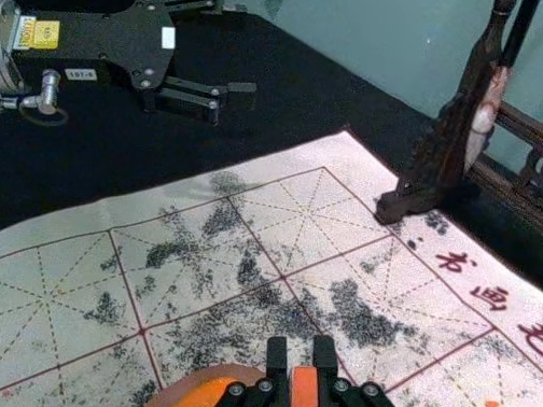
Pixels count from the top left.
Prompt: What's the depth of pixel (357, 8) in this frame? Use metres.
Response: ~0.524 m

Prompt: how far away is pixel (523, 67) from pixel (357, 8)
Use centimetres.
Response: ~23.0 cm

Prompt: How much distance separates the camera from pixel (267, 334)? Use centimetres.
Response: ~26.2 cm

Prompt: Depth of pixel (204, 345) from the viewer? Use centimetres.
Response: ~25.5 cm

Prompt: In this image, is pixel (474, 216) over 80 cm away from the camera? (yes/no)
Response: no

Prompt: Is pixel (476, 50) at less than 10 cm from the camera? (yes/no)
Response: no

